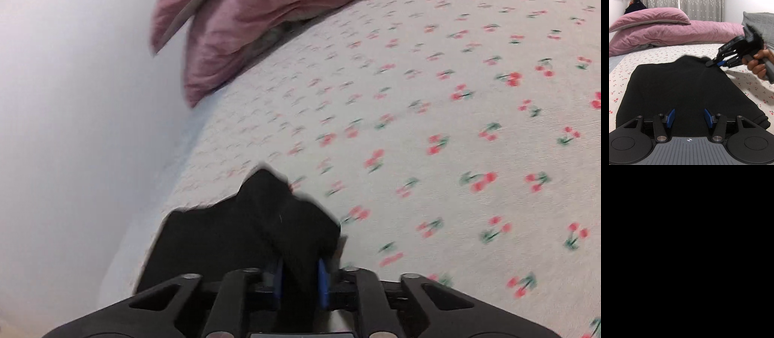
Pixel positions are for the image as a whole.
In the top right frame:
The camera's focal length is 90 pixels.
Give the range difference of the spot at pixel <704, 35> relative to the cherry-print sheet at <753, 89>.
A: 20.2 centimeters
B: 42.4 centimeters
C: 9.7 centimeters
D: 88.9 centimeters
B
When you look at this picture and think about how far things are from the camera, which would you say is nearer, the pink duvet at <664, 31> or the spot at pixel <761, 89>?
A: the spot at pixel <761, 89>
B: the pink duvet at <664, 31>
A
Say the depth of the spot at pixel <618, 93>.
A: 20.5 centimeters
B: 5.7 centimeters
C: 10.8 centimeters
A
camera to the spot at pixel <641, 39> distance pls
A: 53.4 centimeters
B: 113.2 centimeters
A
